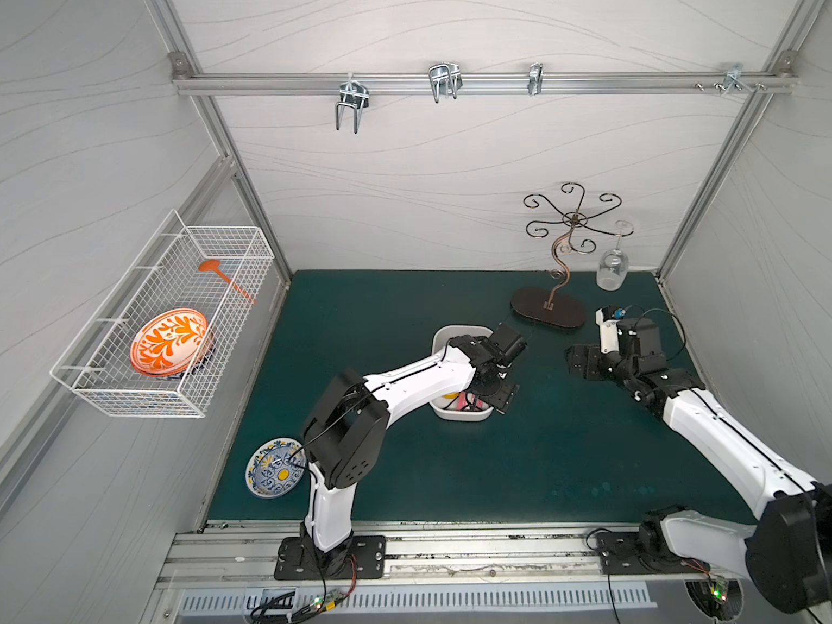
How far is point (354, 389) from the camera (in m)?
0.504
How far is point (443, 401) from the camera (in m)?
0.954
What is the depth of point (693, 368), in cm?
103.5
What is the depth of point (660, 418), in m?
0.598
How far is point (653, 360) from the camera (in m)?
0.649
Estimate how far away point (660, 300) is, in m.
1.194
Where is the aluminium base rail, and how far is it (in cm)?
(626, 547), 75.2 cm
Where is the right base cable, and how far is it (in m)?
(604, 529), 0.752 m
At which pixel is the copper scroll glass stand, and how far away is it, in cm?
(534, 304), 113.6 cm
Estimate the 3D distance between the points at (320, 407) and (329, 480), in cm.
9.0
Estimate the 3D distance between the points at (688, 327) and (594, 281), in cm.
39.8
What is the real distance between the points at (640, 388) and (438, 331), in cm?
52.2
